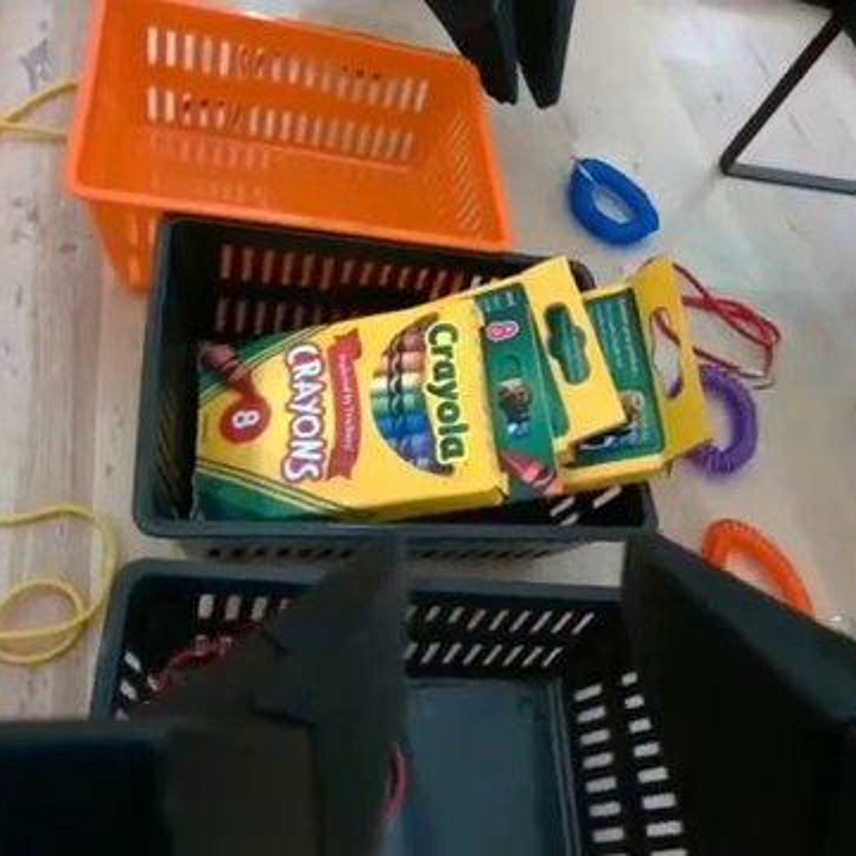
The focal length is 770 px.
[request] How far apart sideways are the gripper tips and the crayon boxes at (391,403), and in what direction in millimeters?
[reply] left 26
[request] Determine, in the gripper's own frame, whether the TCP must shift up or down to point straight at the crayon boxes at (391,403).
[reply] down
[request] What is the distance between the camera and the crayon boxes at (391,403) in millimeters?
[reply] 246
